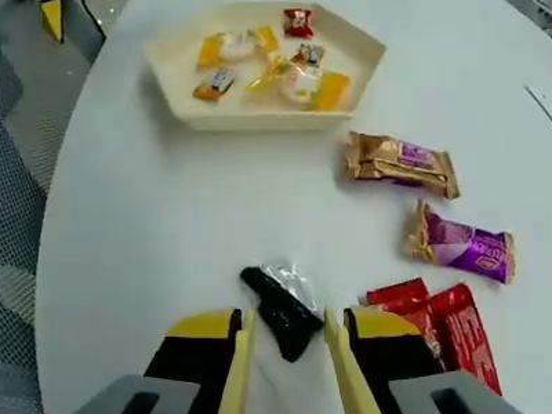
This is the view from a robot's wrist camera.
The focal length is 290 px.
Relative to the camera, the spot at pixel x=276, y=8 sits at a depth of 27.5 centimetres.
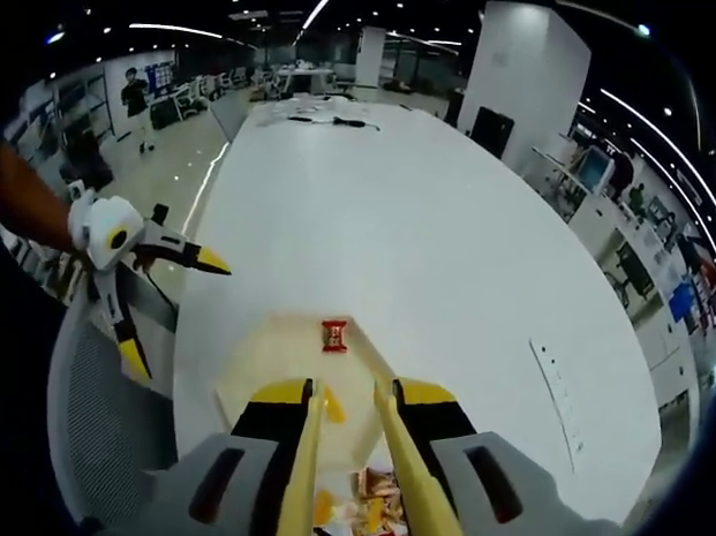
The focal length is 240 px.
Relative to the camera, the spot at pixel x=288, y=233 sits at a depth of 44.7 centimetres.
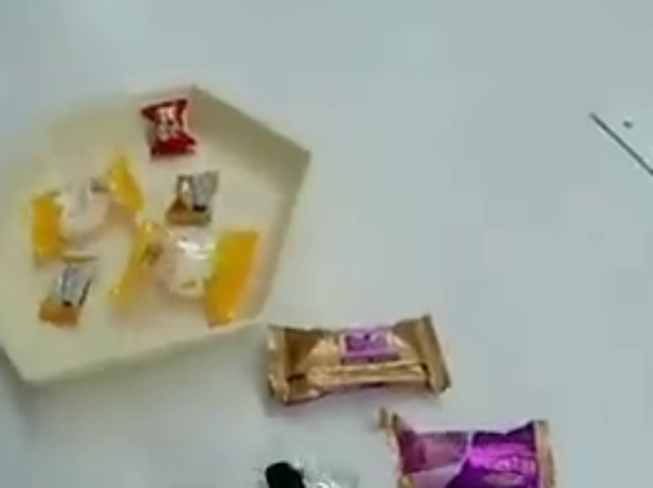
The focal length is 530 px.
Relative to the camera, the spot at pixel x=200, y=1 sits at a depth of 50.8 centimetres.
